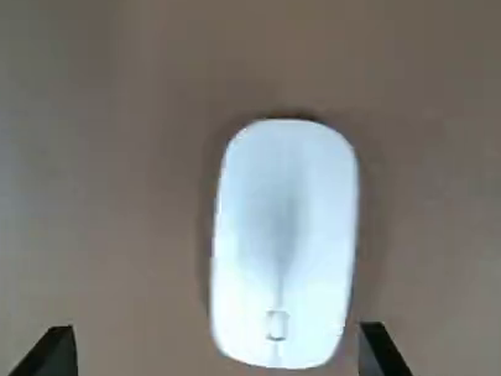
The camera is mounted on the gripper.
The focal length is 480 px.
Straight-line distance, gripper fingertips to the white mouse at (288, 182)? 3.0 inches.
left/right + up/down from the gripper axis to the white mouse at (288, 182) 1.0 inches right and 1.5 inches up.
